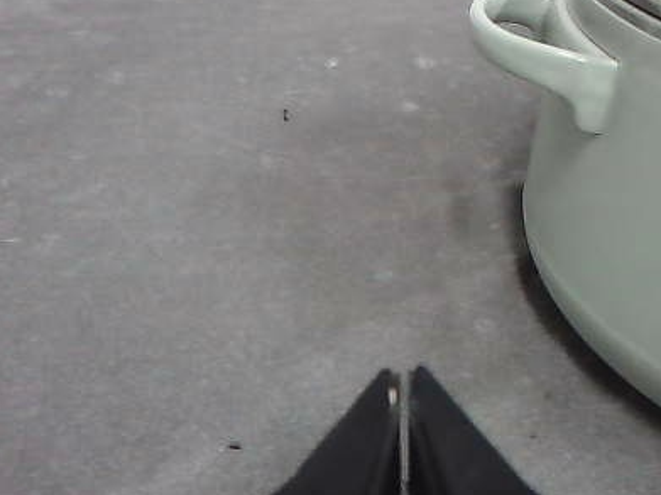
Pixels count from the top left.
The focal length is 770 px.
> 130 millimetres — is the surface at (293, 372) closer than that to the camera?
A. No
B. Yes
A
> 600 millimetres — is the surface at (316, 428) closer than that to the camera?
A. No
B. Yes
B
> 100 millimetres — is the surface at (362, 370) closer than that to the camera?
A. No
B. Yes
A
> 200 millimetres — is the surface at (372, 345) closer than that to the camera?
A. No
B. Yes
A
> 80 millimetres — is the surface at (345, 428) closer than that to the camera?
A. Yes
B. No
B
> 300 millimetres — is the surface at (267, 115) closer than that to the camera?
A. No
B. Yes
A
